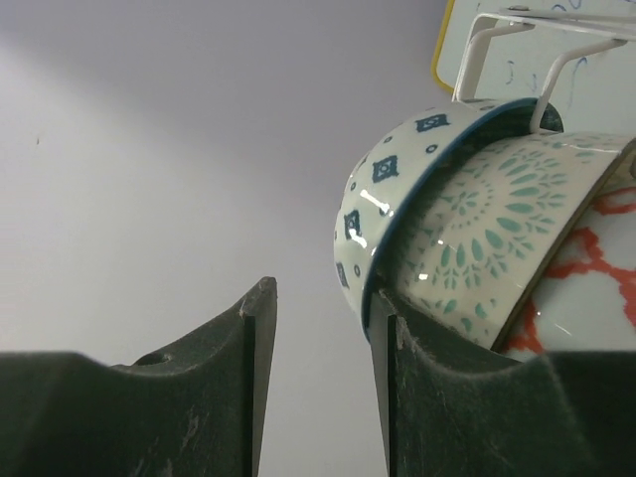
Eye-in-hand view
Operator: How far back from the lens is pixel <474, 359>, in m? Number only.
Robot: 0.073
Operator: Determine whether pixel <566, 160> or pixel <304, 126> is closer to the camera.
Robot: pixel <566, 160>
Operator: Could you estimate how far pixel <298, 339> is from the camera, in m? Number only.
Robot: 0.493
